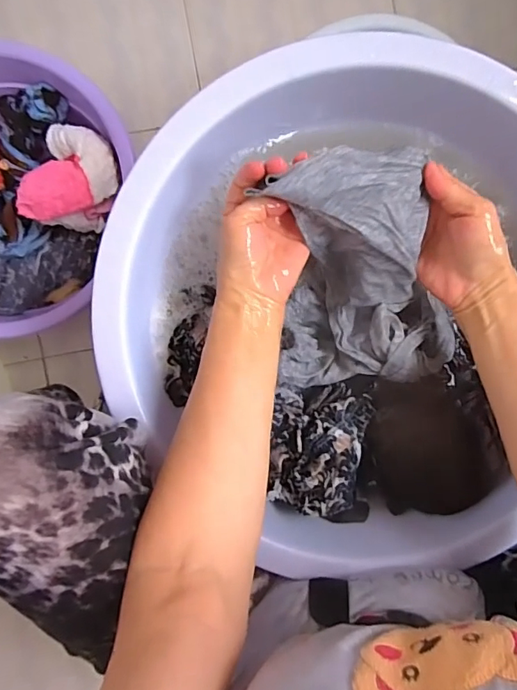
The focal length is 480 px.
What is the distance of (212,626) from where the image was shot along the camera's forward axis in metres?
0.278

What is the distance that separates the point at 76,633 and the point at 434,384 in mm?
338

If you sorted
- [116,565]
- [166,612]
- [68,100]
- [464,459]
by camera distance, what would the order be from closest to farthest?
[166,612], [116,565], [464,459], [68,100]

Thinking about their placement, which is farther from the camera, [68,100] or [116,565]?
[68,100]

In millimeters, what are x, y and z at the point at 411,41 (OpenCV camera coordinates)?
(119, -234, 361)

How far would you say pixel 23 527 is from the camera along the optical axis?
27.8cm

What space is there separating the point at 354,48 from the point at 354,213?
0.137 meters

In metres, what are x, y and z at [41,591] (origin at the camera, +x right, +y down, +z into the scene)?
(-0.125, 0.143, 0.293)

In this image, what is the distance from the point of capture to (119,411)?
395mm

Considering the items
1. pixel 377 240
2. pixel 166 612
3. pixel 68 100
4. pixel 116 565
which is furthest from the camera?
pixel 68 100

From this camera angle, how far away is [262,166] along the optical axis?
0.334m

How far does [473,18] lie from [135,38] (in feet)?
1.668

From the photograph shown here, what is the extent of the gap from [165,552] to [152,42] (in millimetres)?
688

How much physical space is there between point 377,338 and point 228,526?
192mm

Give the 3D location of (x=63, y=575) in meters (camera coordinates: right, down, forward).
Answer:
(-0.112, 0.134, 0.293)

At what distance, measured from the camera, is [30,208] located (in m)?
0.583

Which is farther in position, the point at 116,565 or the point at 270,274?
the point at 270,274

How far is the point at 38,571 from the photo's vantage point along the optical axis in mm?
288

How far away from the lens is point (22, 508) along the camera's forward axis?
277mm

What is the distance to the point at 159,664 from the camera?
0.783 feet

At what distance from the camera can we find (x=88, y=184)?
58.2 centimetres

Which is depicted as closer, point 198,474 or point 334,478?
point 198,474

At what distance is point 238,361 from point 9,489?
0.515ft
